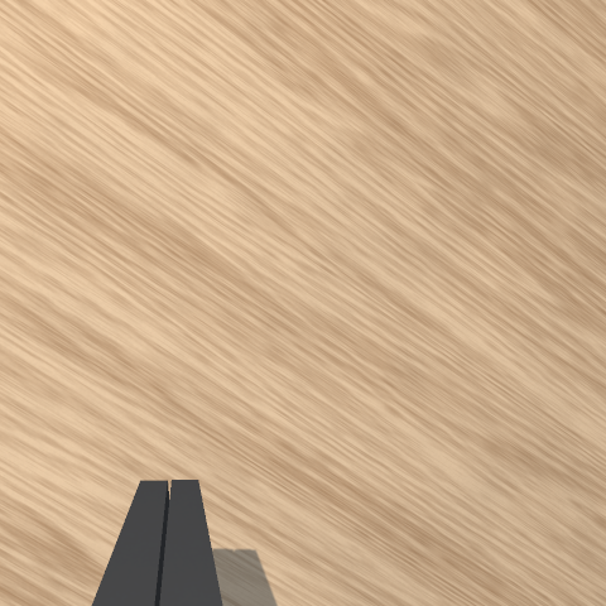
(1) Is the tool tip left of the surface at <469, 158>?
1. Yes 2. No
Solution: 1.
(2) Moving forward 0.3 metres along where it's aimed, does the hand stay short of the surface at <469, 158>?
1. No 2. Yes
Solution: 1.
